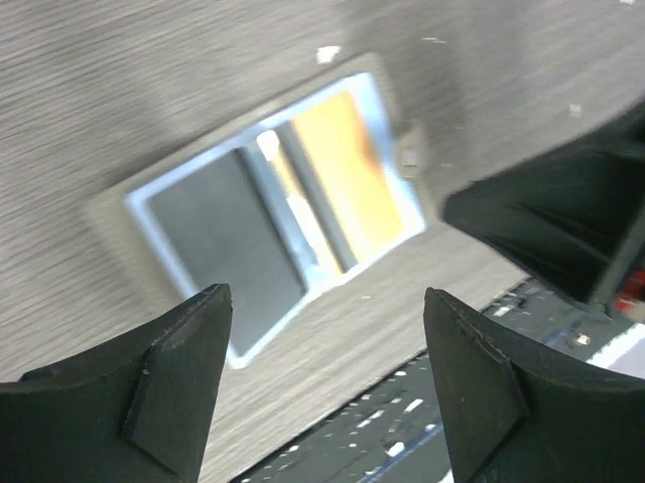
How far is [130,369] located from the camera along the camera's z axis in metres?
0.080

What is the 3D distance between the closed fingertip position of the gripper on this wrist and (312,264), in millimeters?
85

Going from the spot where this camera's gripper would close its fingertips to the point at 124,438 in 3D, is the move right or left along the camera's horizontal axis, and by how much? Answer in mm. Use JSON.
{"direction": "left", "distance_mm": 35}

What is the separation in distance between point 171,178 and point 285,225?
59 millimetres

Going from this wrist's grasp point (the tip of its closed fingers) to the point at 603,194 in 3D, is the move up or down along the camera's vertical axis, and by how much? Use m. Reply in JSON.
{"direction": "up", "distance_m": 0.036}

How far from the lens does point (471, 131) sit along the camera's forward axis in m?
0.263

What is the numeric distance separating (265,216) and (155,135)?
2.46 inches

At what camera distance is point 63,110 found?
0.598 ft

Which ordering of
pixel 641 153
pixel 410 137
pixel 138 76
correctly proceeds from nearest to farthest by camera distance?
pixel 641 153 < pixel 138 76 < pixel 410 137

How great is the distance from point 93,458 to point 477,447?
0.077 metres

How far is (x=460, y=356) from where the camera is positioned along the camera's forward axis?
108 mm

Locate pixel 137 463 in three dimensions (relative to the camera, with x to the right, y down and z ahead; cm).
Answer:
(-3.4, 4.1, 8.1)

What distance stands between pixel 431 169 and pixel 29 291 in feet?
0.704

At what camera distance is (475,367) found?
9.7 cm

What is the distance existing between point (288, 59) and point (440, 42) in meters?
0.091

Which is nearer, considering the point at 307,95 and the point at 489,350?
the point at 489,350

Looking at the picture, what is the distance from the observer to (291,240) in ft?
0.740

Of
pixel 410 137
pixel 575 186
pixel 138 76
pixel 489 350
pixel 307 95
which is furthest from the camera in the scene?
pixel 410 137

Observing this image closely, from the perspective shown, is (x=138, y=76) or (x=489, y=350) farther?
(x=138, y=76)

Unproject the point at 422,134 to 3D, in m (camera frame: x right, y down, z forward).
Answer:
(0.058, -0.062, 0.250)

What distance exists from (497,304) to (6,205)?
0.953ft

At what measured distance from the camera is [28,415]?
2.07 inches

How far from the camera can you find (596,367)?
0.078m

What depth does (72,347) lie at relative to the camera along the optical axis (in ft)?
0.671

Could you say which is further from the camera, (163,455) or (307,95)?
(307,95)

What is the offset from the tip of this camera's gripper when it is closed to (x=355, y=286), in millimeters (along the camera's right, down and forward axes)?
(19, 8, 108)

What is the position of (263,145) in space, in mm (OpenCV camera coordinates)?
(-28, -46, 208)
